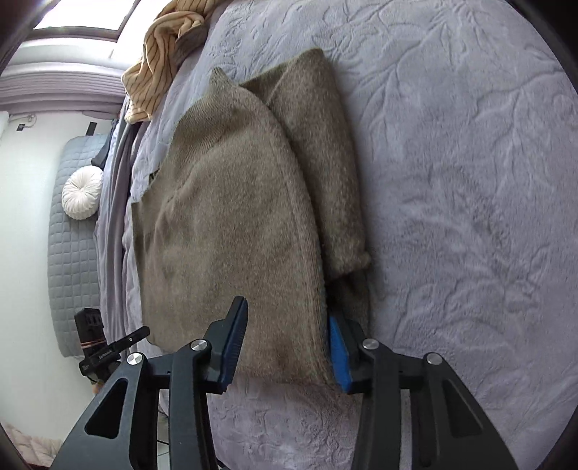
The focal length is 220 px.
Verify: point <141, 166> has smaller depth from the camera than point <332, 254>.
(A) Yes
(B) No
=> (B)
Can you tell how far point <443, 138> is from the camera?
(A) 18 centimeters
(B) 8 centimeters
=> (B)
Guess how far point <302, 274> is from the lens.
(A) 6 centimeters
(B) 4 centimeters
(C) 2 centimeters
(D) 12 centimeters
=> (D)
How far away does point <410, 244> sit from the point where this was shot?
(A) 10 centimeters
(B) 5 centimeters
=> (A)
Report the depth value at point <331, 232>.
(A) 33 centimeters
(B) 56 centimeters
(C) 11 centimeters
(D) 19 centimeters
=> (C)
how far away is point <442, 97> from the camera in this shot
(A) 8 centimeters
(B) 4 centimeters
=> (A)
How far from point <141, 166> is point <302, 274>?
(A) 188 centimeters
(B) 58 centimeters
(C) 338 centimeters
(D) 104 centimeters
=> (B)
